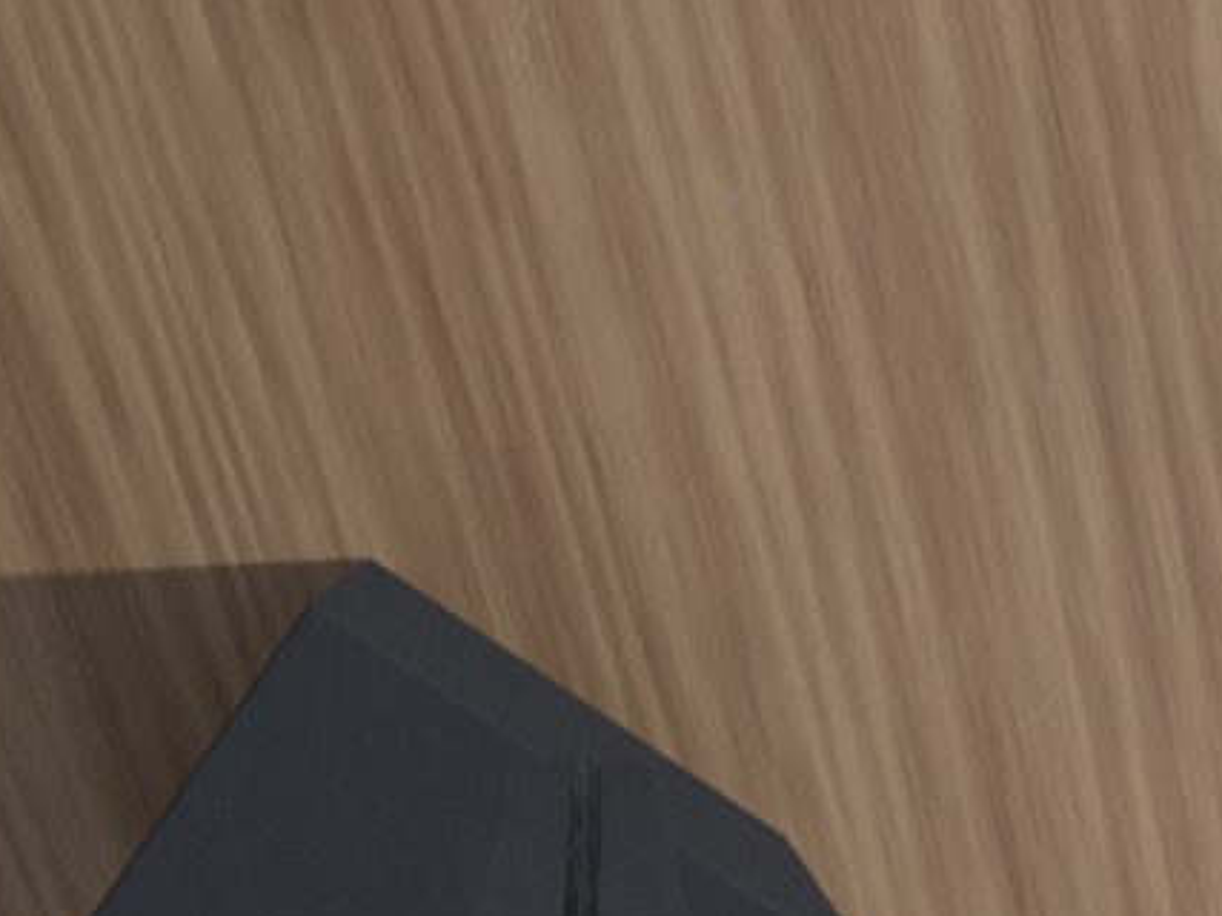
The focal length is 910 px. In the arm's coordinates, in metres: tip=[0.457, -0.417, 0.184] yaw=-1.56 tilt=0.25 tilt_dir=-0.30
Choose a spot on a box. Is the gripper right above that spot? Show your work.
Box: pixel (379, 871)
Spot straight below the gripper: (554, 618)
Offset right in the picture ≈ -0.026 m
Offset up in the picture ≈ -0.028 m
Picture right, in the arm's axes = (cos(yaw), sin(yaw)) = (cos(-1.56), sin(-1.56)) = (0.011, -1.000)
Picture up, in the arm's axes = (-sin(yaw), cos(yaw)) = (1.000, 0.011)
Move = offset right × picture right + offset up × picture up = -0.026 × (0.011, -1.000) + (-0.028) × (1.000, 0.011) = (-0.028, 0.026) m
New position = tip + move = (0.457, -0.417) + (-0.028, 0.026) = (0.429, -0.391) m
Distance to move = √((-0.028)² + 0.026²) = 0.038 m
Lined up (within 0.02 m)? 0.038 ≥ 0.02, so no
